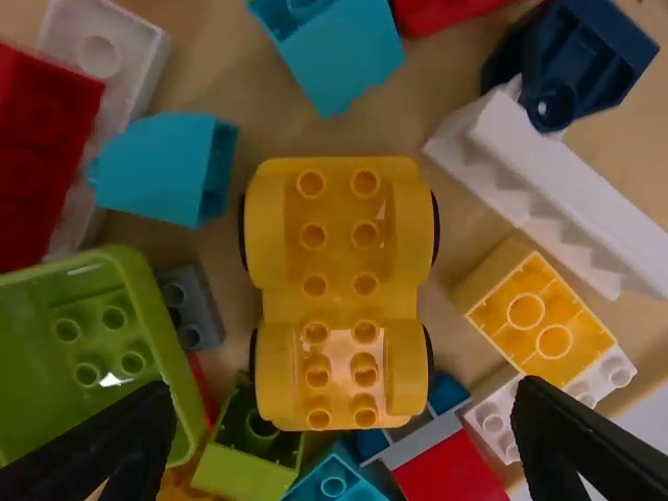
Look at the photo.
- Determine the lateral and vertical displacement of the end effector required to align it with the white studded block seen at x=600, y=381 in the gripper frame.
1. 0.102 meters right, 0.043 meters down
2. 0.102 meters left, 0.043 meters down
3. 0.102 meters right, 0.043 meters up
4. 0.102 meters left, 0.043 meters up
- 1. 0.102 meters right, 0.043 meters down
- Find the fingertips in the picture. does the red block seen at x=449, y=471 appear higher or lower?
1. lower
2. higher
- 1. lower
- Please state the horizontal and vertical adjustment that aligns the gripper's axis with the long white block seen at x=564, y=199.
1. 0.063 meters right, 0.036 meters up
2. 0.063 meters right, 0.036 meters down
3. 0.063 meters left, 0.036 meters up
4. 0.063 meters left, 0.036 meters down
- 1. 0.063 meters right, 0.036 meters up
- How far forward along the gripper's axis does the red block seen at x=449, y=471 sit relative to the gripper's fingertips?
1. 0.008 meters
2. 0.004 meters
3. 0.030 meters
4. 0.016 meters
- 3. 0.030 meters
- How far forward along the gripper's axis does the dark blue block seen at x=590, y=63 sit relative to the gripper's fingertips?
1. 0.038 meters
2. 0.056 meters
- 2. 0.056 meters
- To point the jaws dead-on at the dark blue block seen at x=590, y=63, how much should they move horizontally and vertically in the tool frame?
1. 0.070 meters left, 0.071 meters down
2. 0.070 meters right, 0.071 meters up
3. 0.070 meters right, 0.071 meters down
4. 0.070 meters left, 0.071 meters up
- 2. 0.070 meters right, 0.071 meters up
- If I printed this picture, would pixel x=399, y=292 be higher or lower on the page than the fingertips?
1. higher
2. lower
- 1. higher
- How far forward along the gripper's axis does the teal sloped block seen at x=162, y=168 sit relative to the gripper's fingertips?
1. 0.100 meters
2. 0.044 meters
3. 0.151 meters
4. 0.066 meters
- 2. 0.044 meters
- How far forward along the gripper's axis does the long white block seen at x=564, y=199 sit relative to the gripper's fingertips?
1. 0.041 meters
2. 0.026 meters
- 1. 0.041 meters
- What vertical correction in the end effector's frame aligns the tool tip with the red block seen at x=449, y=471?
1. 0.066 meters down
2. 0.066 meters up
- 1. 0.066 meters down
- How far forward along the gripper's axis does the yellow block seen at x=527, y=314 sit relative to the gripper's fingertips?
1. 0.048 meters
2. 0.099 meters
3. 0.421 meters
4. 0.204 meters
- 1. 0.048 meters
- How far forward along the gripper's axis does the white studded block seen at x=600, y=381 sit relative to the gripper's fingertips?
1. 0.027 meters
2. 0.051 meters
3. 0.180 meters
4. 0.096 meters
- 2. 0.051 meters
